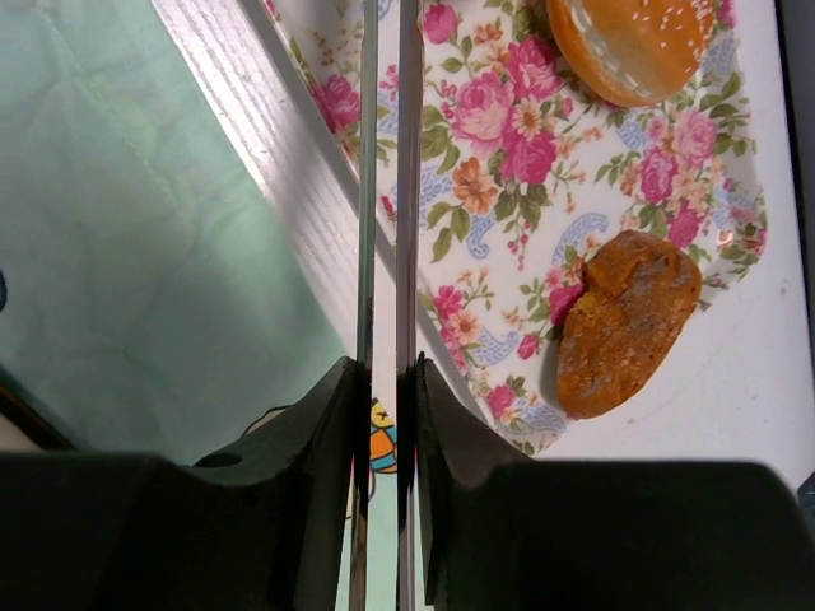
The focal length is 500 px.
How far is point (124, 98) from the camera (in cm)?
15.9
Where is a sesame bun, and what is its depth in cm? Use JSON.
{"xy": [634, 50], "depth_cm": 19.4}
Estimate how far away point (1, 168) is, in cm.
15.0
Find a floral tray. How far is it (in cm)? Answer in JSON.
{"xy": [539, 168], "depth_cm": 23.1}
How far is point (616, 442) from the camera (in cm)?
31.1
